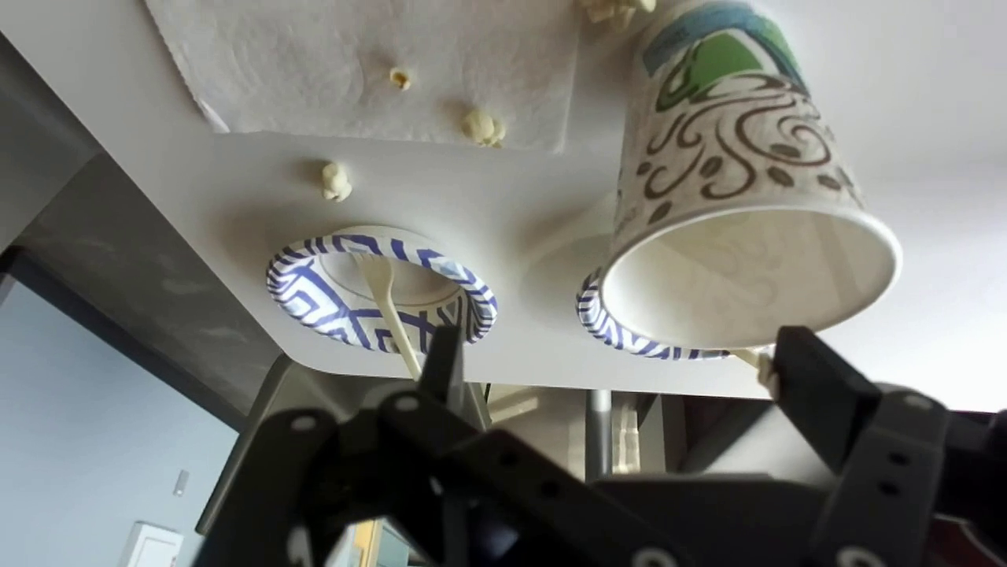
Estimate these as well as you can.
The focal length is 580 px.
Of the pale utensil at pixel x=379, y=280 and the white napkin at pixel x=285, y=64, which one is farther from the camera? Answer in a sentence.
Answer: Of the pair the white napkin at pixel x=285, y=64 and the pale utensil at pixel x=379, y=280, the one farther out is the pale utensil.
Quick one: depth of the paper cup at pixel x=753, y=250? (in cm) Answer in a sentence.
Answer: The distance between the lens and the paper cup at pixel x=753, y=250 is 22.9 centimeters.
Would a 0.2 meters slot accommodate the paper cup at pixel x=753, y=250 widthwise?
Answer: yes
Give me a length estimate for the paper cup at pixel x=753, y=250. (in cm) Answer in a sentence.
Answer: Judging from the image, the paper cup at pixel x=753, y=250 is about 11.3 centimeters long.
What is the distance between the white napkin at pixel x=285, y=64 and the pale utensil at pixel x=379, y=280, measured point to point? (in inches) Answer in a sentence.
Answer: The distance from the white napkin at pixel x=285, y=64 to the pale utensil at pixel x=379, y=280 is 6.5 inches.
